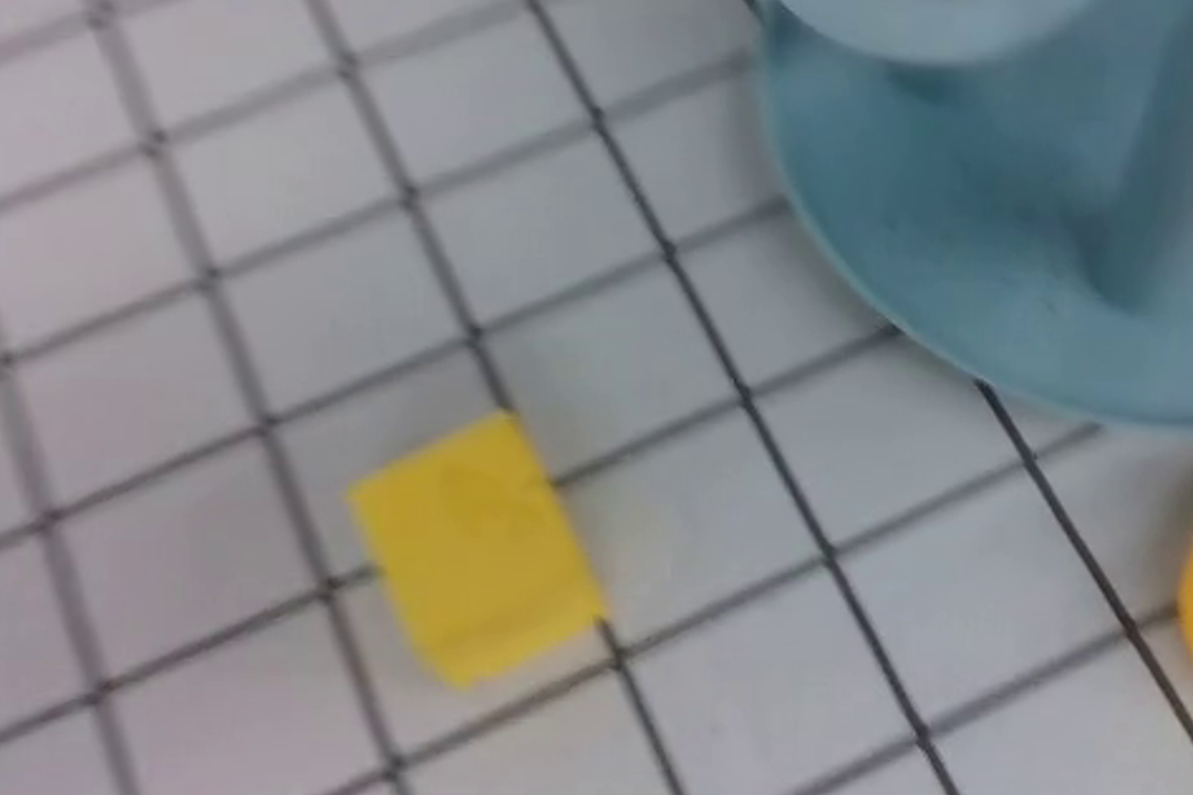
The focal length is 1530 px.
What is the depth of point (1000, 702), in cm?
31.0
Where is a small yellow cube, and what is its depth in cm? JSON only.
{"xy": [477, 548], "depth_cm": 28.8}
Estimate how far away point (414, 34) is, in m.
0.392
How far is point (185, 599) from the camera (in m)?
0.323
